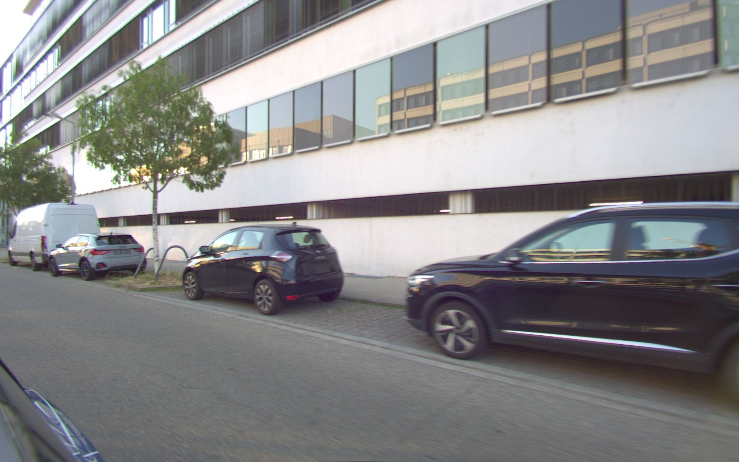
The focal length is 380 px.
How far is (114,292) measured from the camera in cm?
979

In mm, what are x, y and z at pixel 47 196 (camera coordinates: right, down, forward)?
(-16667, -1716, 20272)

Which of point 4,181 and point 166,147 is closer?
point 166,147

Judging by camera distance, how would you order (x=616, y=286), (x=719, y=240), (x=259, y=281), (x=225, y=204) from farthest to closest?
(x=225, y=204), (x=259, y=281), (x=719, y=240), (x=616, y=286)

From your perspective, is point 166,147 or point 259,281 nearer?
point 259,281

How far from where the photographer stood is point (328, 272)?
6910 millimetres

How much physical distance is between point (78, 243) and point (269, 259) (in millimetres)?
9697

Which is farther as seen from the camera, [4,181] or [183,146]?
[4,181]

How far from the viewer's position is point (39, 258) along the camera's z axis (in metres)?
14.4

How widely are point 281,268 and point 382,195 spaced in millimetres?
5417

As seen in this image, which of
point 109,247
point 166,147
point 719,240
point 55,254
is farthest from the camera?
point 55,254

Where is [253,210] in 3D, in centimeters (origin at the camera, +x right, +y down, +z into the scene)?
(-483, -81, 1683)

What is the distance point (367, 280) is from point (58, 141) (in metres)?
32.6

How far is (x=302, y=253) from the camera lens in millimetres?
6636

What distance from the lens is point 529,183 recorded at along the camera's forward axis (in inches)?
344

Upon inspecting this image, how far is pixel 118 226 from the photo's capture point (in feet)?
77.2

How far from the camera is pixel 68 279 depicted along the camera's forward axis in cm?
1256

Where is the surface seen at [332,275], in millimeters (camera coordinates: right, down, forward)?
(-557, 801, 6876)

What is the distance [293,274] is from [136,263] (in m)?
8.72

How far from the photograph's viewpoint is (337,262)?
715 centimetres

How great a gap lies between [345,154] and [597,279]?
31.3ft

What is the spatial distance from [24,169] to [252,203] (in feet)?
46.4

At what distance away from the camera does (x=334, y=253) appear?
711 cm
